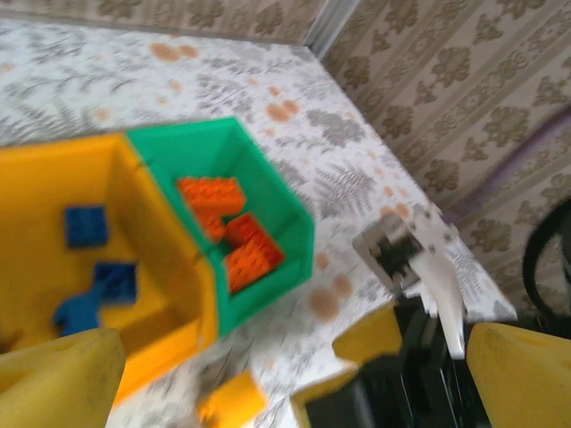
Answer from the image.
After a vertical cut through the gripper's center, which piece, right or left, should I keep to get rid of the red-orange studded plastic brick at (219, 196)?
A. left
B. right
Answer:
B.
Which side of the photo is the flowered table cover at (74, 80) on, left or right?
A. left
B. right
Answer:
A.
